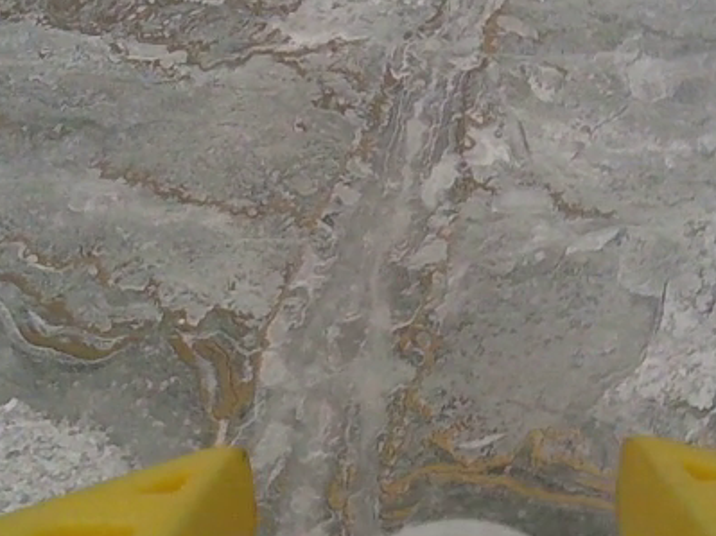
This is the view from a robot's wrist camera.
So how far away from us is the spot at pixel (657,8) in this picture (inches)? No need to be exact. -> Approximately 8in.
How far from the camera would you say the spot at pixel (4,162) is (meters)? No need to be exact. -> Somewhere near 0.23m.
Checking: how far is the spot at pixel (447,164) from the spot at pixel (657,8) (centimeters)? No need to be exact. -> It comes to 8cm.
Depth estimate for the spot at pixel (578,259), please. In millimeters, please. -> 176mm, roughly.
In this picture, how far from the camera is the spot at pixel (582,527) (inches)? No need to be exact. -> Somewhere near 6in.
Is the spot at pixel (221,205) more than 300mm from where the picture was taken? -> no
